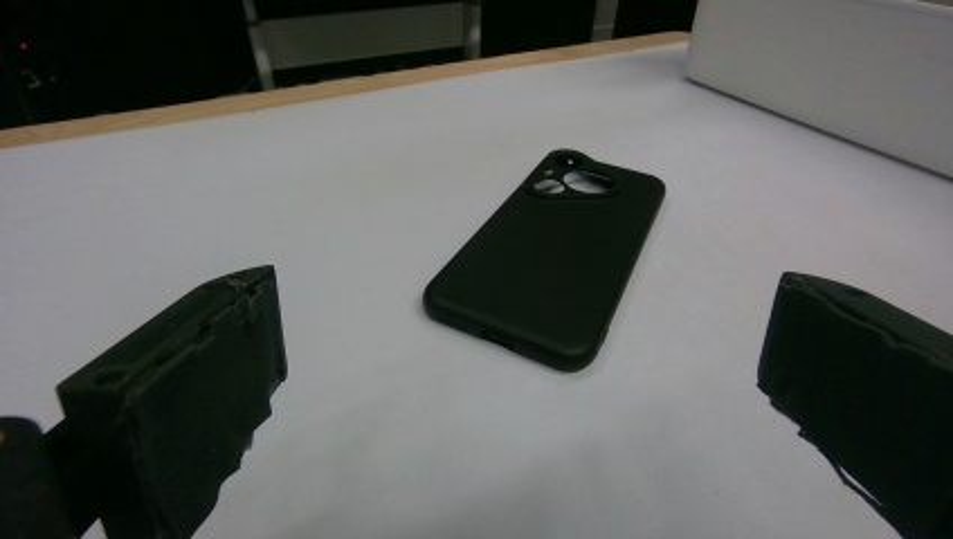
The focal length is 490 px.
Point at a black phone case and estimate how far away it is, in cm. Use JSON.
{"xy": [527, 288], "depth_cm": 21.1}
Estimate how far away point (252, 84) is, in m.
1.56
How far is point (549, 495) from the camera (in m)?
0.15
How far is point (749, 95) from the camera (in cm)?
41.0
